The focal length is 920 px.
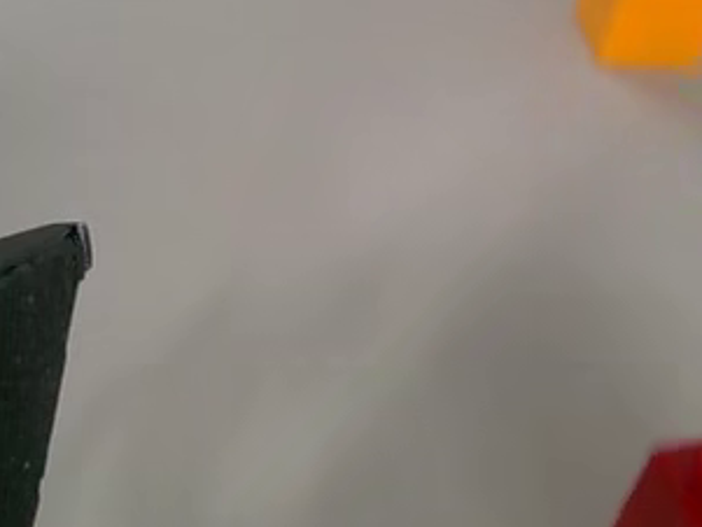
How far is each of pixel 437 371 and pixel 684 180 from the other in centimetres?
9.4

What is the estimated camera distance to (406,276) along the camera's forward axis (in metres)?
0.20

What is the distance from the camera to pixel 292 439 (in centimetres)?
17.4

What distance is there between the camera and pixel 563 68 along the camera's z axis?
10.55 inches

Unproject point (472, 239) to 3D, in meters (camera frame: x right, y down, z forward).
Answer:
(0.028, -0.006, 0.214)

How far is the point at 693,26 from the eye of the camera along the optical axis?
0.26m

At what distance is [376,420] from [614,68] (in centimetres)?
14.7

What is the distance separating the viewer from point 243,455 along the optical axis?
0.17 meters

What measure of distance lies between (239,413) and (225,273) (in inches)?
1.42

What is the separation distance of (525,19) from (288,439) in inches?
6.71

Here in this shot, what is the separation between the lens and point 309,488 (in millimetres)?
167

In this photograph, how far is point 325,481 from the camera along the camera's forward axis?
0.552 ft

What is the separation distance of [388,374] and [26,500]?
10.6 cm

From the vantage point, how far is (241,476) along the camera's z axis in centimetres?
16.8

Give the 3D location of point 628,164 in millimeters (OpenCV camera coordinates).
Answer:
(73, -26, 238)

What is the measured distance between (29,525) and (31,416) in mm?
10

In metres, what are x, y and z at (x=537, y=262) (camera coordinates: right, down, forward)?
(0.042, -0.001, 0.210)

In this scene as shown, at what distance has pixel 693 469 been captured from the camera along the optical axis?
0.13 meters
